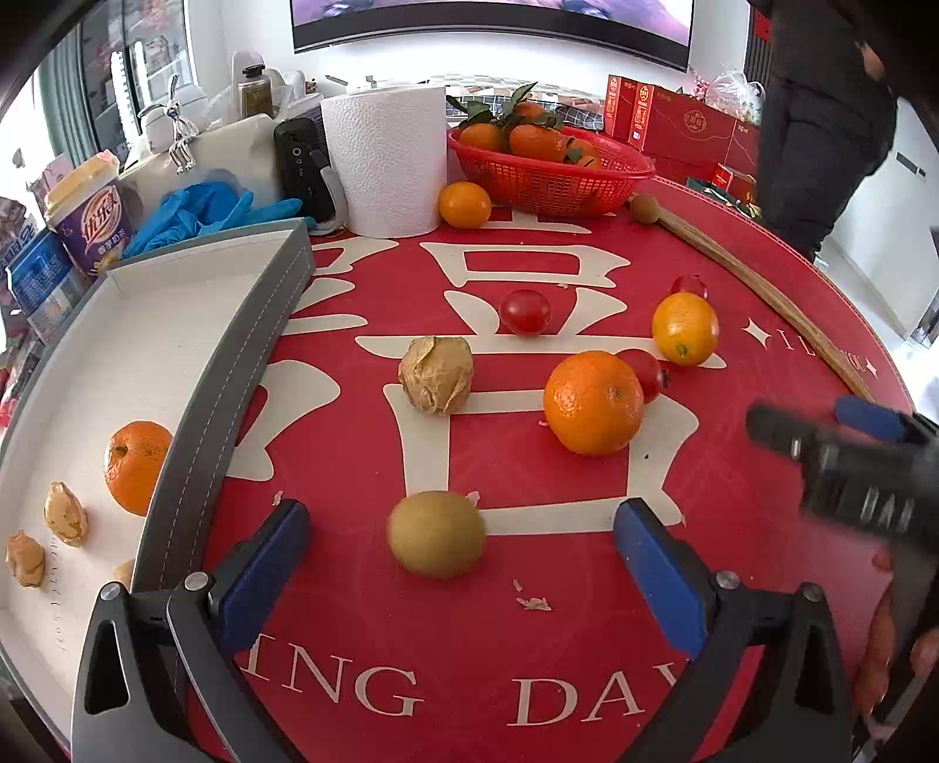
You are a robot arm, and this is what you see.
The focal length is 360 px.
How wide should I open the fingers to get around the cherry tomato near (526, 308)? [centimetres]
Approximately 2.3 cm.
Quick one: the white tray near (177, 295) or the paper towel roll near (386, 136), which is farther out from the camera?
The more distant is the white tray.
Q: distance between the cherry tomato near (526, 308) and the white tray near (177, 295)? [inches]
Roughly 9.0 in in a straight line.
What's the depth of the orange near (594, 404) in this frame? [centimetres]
Around 10.4 cm.
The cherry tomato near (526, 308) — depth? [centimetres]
It's roughly 14.7 cm from the lens.
